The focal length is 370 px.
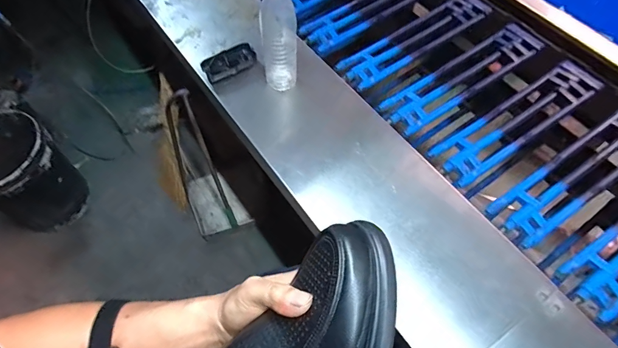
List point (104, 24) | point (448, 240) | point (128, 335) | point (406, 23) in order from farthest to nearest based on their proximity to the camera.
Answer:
1. point (104, 24)
2. point (406, 23)
3. point (448, 240)
4. point (128, 335)

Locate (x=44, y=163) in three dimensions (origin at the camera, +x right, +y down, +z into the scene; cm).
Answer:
(-85.2, -3.4, 113.1)

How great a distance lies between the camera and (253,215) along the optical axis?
4.642 feet

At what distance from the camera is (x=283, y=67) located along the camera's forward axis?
71.3cm

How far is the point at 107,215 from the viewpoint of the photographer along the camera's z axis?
1536 mm

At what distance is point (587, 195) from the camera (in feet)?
2.267

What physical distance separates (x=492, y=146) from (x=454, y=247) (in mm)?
252

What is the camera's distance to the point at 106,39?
4.575ft

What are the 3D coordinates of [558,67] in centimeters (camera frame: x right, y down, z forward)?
(52.1, -22.1, 83.6)

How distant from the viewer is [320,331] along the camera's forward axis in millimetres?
267

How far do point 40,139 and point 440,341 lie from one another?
4.108 feet

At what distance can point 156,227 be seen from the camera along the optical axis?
59.33 inches

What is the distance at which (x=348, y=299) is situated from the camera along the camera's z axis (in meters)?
0.269

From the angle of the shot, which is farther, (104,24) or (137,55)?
(137,55)

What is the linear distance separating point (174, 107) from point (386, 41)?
2.757 feet

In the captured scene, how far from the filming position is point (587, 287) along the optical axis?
619 millimetres

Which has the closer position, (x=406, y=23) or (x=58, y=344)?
(x=58, y=344)

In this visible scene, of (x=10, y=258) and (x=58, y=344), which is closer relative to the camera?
(x=58, y=344)

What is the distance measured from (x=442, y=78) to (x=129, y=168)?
1.292 m

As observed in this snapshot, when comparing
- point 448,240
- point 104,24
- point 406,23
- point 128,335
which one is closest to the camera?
point 128,335

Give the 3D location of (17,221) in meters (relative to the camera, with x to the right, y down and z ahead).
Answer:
(-1.222, 0.197, 1.455)

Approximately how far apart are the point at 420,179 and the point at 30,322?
1.898 ft

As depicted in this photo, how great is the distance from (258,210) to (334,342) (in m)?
1.161
